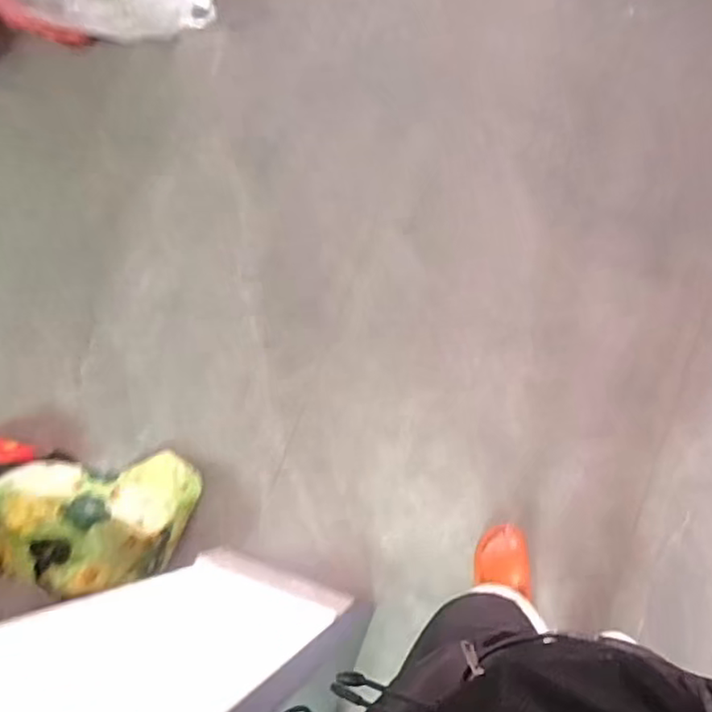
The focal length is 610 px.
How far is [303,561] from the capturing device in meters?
1.26

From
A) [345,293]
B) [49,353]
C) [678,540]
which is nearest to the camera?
[678,540]

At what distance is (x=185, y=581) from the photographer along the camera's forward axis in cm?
118.4

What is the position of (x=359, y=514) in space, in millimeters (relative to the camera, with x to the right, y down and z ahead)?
(15, 334, 1267)

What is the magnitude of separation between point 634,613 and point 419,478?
19.88 inches

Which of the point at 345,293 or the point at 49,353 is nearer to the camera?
the point at 345,293

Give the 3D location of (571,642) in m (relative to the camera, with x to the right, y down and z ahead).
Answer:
(0.145, 0.193, 0.379)

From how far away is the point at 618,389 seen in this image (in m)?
1.18

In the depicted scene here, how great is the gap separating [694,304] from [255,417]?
3.138ft

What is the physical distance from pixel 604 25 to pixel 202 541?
55.15 inches

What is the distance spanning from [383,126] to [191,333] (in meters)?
0.62

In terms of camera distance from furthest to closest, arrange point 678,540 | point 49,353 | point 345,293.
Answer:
point 49,353, point 345,293, point 678,540

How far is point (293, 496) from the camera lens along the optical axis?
130.9 centimetres

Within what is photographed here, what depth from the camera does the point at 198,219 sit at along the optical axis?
1480 millimetres

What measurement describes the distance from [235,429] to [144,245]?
0.48 metres

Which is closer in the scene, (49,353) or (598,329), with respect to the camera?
(598,329)

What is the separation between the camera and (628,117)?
126.7cm

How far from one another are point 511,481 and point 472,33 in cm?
99.8

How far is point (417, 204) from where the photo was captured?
133.1cm

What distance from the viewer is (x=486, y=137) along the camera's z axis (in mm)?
1316

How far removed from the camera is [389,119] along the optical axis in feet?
4.54

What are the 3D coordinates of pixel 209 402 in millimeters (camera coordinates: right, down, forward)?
(-304, 107, 1390)

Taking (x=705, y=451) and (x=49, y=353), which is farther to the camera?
(x=49, y=353)
